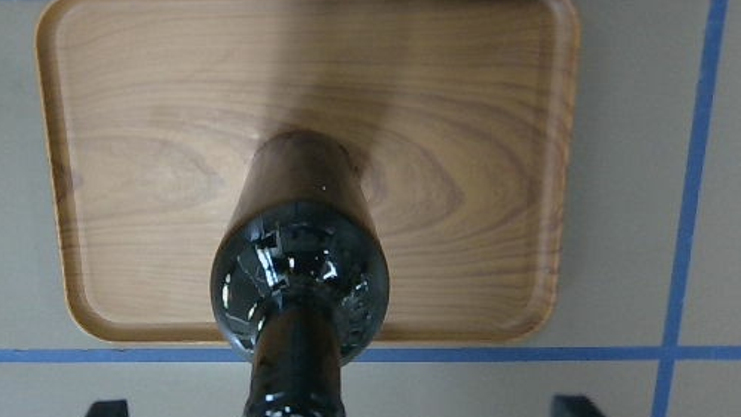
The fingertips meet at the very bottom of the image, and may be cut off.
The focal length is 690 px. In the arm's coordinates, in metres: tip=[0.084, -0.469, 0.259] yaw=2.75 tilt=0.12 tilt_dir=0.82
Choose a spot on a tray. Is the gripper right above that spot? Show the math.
Tray: at (441, 77)
Going straight down, the gripper lands at: (327, 267)
Error right in the image ~ 0.070 m
Error up in the image ~ 0.053 m
Image right, in the arm's axes = (cos(yaw), sin(yaw)) = (cos(2.75), sin(2.75)) = (-0.924, 0.382)
Image up, in the arm's axes = (-sin(yaw), cos(yaw)) = (-0.382, -0.924)
Move = error right * image right + error up * image up = 0.070 * (-0.924, 0.382) + 0.053 * (-0.382, -0.924) = (-0.085, -0.022) m
New position = tip + move = (0.084, -0.469) + (-0.085, -0.022) = (-0.001, -0.491) m
Distance to move = sqrt((-0.085)**2 + (-0.022)**2) = 0.088 m
Lined up (within 0.02 m)? 0.088 >= 0.02, so no
